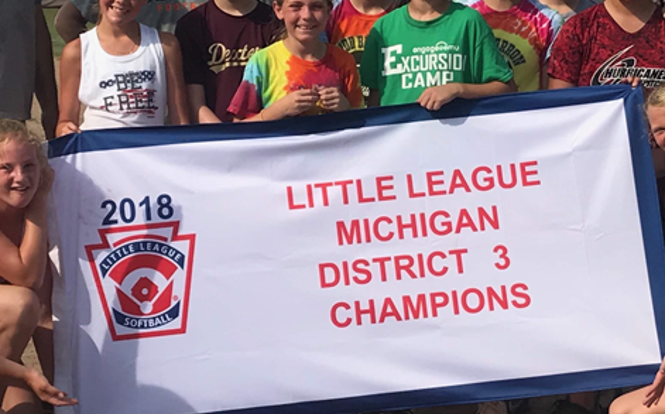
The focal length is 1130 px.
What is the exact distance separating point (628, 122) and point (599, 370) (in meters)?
0.99

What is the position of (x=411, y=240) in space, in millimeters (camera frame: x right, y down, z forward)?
(316, 135, 4525)

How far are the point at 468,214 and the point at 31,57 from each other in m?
2.17

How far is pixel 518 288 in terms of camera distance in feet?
14.9

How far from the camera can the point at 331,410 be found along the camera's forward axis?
14.7ft

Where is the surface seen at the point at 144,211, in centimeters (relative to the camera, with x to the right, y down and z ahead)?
(-75, 2, 453)

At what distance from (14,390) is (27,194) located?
0.82 metres

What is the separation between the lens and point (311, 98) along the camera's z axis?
14.5 ft

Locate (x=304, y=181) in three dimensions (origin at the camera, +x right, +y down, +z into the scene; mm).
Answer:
(-113, -102, 4536)

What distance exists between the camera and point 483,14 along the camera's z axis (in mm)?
5152

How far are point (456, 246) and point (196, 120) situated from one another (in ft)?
4.12

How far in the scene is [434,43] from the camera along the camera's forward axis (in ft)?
15.1

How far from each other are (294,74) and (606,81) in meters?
1.30

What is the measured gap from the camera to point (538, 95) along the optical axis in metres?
4.53

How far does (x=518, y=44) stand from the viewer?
5041mm

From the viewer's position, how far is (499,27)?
509 cm

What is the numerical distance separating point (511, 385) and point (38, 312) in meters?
1.86

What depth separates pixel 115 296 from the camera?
14.8 ft
